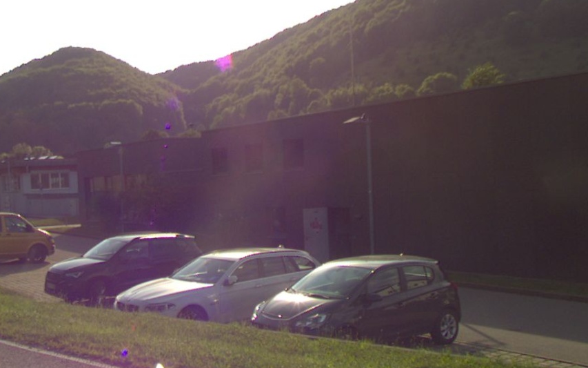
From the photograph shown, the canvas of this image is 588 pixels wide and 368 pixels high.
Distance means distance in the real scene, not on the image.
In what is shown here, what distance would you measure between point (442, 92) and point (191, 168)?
1727cm

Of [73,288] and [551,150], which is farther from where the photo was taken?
[551,150]

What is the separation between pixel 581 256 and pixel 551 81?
4.76 m

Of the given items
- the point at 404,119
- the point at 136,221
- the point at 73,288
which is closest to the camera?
the point at 73,288

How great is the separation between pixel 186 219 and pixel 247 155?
5.78 metres

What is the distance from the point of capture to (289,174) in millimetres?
29149

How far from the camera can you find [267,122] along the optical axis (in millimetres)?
29786

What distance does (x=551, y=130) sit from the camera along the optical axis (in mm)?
21409

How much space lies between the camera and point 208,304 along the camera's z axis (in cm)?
1234

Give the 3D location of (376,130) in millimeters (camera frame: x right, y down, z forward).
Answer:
(2816, -1875, 25766)

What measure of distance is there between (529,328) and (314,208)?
13.7m

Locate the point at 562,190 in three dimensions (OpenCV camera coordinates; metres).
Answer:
(7.29, 0.17, 21.21)

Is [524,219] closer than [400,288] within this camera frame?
No

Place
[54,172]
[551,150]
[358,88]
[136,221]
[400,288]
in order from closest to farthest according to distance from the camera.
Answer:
1. [400,288]
2. [551,150]
3. [136,221]
4. [358,88]
5. [54,172]

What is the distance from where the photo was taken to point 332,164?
27.3 m

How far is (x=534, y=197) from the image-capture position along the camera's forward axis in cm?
2178

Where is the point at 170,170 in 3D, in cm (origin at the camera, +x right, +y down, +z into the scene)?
(-665, -72, 3654)

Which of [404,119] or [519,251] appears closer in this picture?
[519,251]

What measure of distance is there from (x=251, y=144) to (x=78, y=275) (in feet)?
52.8

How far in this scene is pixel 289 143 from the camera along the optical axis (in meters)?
29.5

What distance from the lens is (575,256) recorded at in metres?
20.9

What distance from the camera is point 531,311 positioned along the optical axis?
16432 mm

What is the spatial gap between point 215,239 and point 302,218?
20.0 ft
